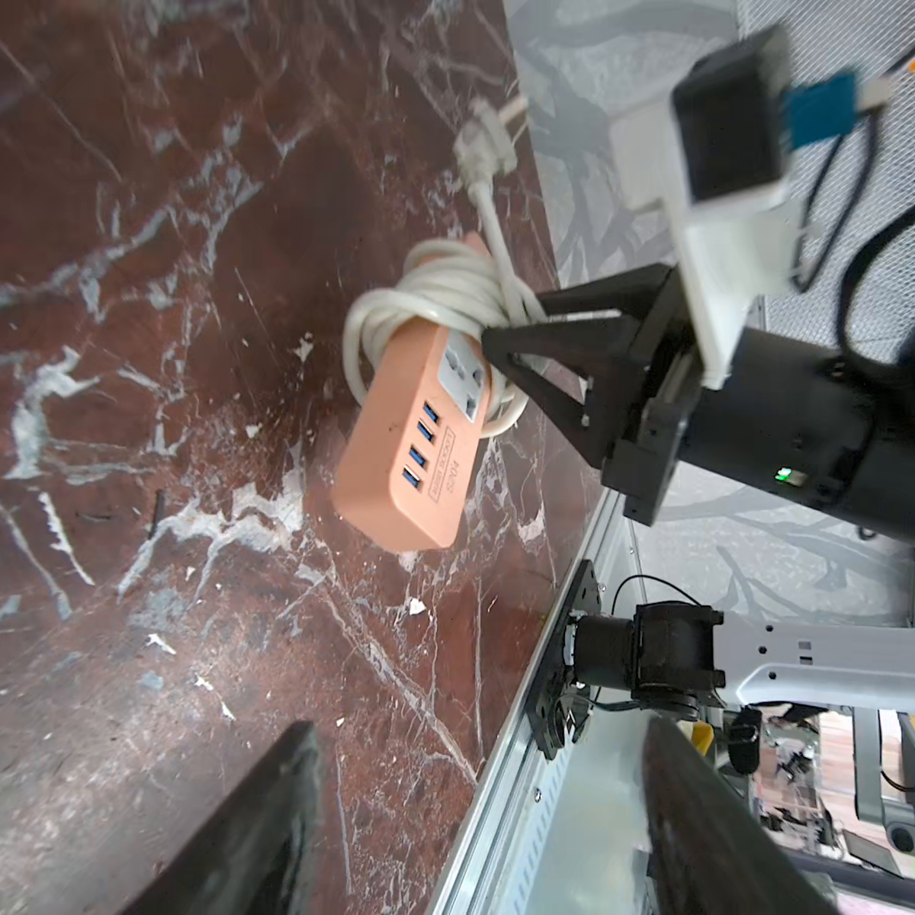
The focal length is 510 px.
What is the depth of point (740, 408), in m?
0.190
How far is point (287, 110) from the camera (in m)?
0.258
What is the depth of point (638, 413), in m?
0.203
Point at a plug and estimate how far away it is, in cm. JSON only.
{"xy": [402, 481], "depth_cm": 20.2}
